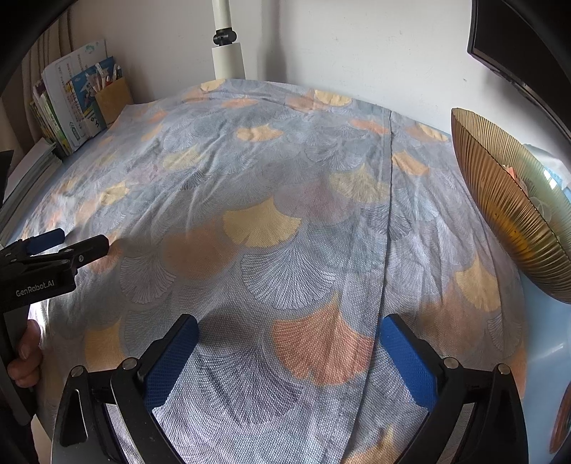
the surface at column 334, row 411 depth value: 3.3 inches
range the surface at column 158, row 121 to the surface at column 401, row 281: 16.5 inches
the surface at column 474, row 258 range from camera: 5.1 inches
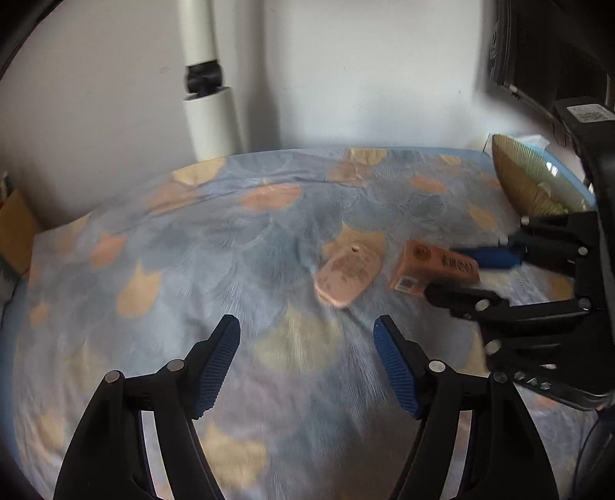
the surface at column 428, row 171 depth value: 10.4 inches
range the cloth-covered table at column 192, row 269 to the surface at column 438, row 200: 9.9 inches
the cloth-covered table at column 192, row 269 range from camera: 6.3 inches
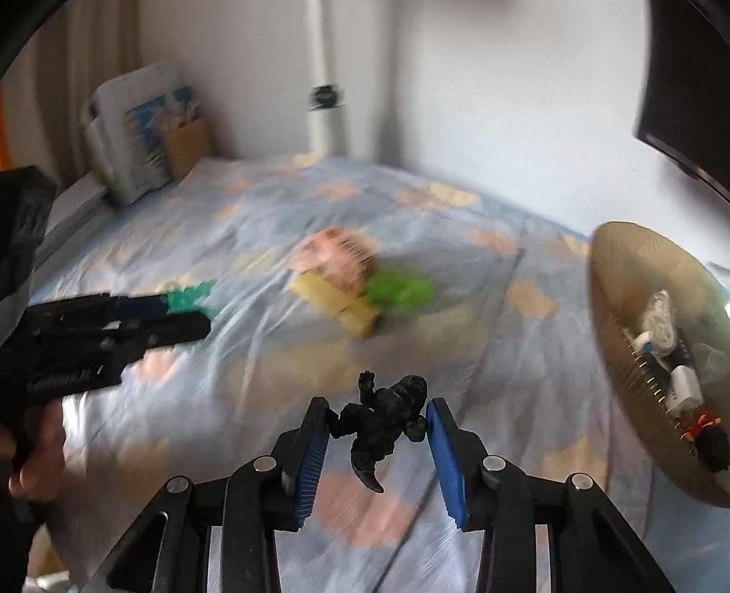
the surface at column 520, row 392 depth value: 6.5 inches
range the surface at column 520, row 392 to the surface at column 367, row 164: 11.8 inches
the surface at column 515, row 106 range from camera: 10.7 inches
